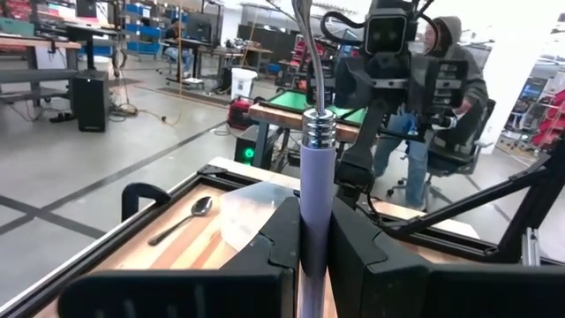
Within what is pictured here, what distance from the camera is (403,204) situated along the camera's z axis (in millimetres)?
2680

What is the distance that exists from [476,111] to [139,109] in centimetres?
410.8

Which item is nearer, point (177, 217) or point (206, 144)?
point (177, 217)

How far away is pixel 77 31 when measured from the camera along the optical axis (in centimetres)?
334.2

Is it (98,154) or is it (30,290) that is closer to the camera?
(30,290)

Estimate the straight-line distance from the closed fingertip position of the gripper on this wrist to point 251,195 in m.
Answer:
0.510

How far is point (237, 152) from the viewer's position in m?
2.299

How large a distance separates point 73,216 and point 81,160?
2.963 ft

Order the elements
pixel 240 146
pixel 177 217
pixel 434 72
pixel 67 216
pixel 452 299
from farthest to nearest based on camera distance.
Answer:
pixel 240 146 → pixel 67 216 → pixel 177 217 → pixel 434 72 → pixel 452 299

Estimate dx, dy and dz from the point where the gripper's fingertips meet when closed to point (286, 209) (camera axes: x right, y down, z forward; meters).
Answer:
(-0.009, -0.004, -0.018)

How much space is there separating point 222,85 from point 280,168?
11.780 feet

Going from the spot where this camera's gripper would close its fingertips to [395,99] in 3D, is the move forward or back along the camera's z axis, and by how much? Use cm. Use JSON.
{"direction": "forward", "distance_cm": 24.4}

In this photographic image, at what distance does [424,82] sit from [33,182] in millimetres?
2676

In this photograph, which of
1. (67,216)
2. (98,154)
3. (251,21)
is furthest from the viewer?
(251,21)

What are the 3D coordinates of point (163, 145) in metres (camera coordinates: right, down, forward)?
(-1.333, -0.177, 3.154)

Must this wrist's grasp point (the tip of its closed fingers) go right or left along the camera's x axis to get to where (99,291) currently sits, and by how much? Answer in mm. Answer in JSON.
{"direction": "left", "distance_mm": 33}

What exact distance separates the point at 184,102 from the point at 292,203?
17.167 ft

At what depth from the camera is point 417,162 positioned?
250.9cm

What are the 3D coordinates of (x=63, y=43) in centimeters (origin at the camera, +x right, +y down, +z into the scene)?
(-239.3, -127.2, 305.8)

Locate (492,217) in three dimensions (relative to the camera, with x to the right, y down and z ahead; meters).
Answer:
(2.050, 0.556, 2.789)

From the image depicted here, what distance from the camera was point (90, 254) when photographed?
0.435 meters

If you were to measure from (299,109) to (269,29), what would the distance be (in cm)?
381.6

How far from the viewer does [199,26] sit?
493.4 cm

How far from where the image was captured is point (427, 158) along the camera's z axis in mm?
2504

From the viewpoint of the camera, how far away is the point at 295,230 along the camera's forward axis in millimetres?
78

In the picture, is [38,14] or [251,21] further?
[251,21]

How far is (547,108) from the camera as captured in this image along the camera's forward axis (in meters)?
4.639
